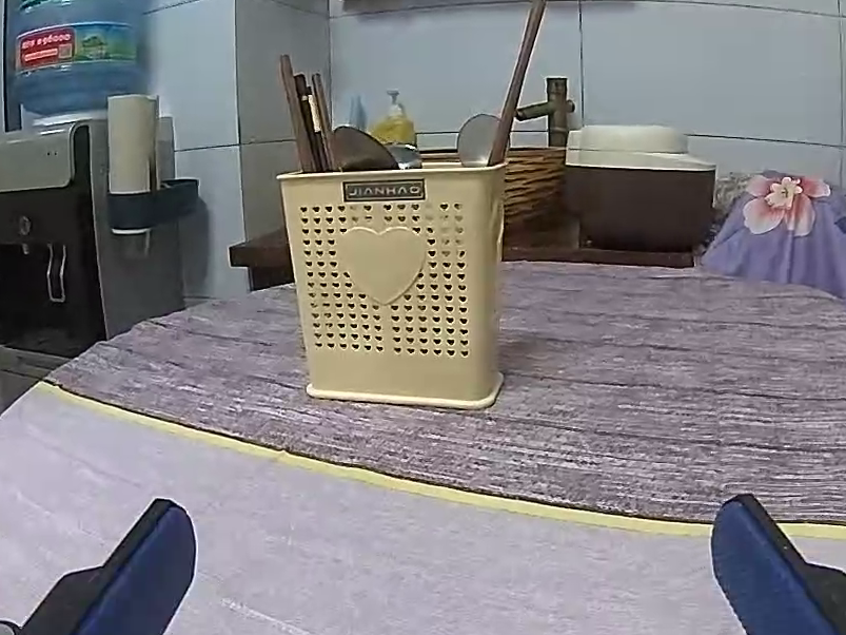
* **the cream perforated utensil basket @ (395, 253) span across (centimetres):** 13.4
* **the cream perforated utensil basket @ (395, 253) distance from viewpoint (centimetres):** 39.8
